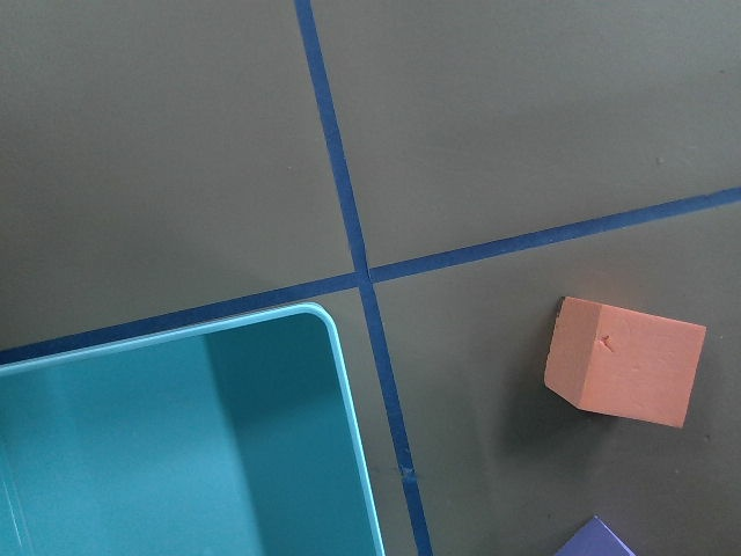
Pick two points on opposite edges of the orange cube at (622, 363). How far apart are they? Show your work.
True span ≈ 5.9 cm
Opposite edges: (611, 414), (634, 311)
Span in the image = √((634 - 611)² + (414 - 311)²) = 106 px
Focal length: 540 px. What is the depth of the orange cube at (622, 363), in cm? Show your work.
Distance = focal length × true span / span in the image = 540 × 5.9 / 106 = 30.1 cm
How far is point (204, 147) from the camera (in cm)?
33.9
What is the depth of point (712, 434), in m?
0.370
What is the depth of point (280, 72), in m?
0.339
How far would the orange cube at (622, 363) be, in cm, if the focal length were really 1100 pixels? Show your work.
Distance = focal length × true span / span in the image = 1100 × 5.9 / 106 = 61.2 cm
